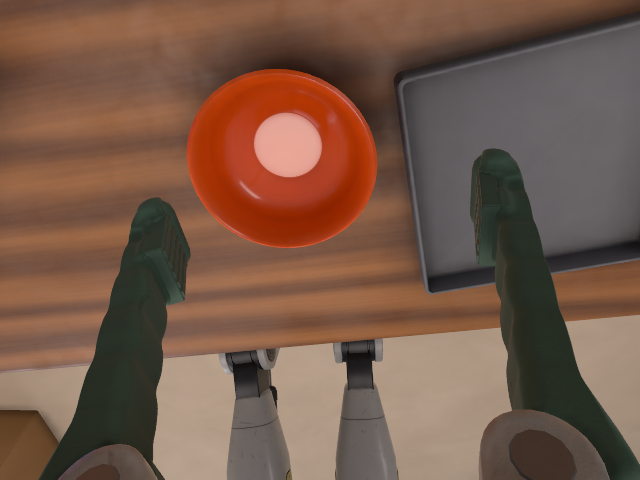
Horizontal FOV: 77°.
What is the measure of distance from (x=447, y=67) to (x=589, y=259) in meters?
0.205

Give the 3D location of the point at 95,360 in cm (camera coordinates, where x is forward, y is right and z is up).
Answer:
(10.3, -5.8, -3.1)

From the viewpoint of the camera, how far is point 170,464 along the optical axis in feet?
6.447

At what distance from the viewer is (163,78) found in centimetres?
27.4

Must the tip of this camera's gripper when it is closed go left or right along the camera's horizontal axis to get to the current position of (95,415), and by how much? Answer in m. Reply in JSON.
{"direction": "left", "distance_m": 0.050}

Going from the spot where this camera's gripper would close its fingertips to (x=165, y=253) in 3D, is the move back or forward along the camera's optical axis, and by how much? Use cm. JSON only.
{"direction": "back", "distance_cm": 3.2}

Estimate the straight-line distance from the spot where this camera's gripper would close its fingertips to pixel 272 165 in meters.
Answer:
0.135

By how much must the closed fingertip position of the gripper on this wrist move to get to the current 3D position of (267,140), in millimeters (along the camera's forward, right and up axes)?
(113, -39, 57)

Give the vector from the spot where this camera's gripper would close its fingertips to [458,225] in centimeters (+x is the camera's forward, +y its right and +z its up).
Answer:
(15.2, 11.2, -0.3)

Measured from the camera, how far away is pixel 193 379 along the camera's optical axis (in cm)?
160.5

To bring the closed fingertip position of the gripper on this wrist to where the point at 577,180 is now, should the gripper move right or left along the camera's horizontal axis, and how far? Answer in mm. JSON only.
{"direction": "right", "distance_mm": 194}

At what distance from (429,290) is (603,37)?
21.0 cm

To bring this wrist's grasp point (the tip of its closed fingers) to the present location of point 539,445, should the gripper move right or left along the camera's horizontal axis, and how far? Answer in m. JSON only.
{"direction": "right", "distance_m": 0.035}

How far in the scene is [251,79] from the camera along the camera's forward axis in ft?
0.739

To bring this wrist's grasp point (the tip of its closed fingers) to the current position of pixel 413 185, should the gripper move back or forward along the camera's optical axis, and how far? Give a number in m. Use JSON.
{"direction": "forward", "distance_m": 0.110}

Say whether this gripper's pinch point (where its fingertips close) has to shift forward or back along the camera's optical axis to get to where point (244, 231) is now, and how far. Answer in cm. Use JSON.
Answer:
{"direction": "forward", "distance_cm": 10.7}

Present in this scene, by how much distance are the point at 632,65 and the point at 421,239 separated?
17.5cm

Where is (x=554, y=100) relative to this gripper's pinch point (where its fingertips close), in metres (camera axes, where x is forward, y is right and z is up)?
(0.097, 0.158, 0.080)

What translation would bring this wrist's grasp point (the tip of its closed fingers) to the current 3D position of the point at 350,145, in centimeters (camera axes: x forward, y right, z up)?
(10.2, 2.0, 5.1)

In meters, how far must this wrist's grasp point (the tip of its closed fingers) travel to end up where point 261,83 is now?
0.118
